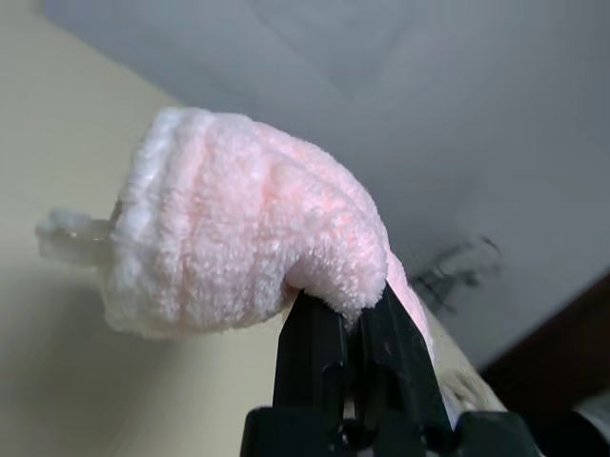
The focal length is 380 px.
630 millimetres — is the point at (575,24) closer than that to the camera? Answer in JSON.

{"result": false}

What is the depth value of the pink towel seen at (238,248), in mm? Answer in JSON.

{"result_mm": 87}

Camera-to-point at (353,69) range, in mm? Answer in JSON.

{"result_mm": 1066}

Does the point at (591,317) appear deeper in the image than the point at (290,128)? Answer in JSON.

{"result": true}

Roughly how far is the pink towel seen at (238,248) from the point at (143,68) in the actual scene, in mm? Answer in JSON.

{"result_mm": 1004}

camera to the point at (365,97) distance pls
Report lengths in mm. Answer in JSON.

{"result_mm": 1122}

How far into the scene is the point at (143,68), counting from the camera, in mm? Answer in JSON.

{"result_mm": 918}

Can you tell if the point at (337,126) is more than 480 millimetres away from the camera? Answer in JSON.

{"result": true}

